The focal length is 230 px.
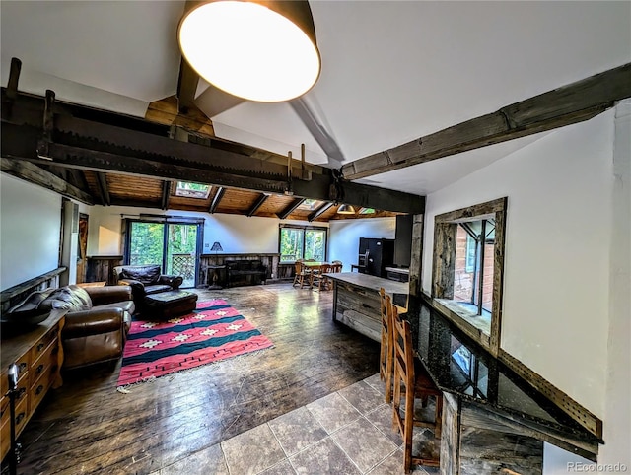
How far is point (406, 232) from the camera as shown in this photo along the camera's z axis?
376cm

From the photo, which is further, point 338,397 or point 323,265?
point 323,265

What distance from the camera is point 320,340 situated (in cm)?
358

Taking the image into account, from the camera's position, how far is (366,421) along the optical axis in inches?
79.7

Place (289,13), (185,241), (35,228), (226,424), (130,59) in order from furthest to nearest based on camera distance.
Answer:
(185,241)
(35,228)
(226,424)
(130,59)
(289,13)

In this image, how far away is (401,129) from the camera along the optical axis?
5.38ft

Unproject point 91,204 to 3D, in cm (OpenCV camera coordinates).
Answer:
(-490, -72, 512)

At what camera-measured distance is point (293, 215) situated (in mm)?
8305

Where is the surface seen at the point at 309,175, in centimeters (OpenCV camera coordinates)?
(-6, -61, 231)

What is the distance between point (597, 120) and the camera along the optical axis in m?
1.06

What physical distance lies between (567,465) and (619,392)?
48cm

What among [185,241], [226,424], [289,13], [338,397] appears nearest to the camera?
[289,13]

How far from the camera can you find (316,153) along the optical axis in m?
2.26

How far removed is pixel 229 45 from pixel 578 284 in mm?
1785

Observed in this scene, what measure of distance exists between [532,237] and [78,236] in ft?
22.5

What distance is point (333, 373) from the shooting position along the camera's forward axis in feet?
8.91

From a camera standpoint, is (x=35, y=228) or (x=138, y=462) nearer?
(x=138, y=462)

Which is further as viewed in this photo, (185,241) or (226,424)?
(185,241)

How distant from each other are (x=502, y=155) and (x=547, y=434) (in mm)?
1673

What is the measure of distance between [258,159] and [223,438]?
7.41 ft

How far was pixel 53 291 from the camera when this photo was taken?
295 cm

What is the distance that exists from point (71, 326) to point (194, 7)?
333cm

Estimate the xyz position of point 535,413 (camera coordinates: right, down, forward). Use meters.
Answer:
(1.06, 0.84, 1.12)
